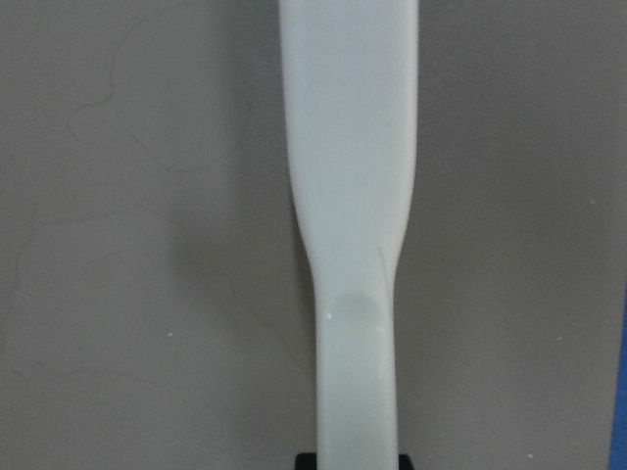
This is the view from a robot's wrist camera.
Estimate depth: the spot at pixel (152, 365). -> 20.8cm
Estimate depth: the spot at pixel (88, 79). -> 19.4cm
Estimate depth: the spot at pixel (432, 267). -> 19.9cm
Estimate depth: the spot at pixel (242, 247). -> 20.1cm
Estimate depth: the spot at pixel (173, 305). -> 20.5cm
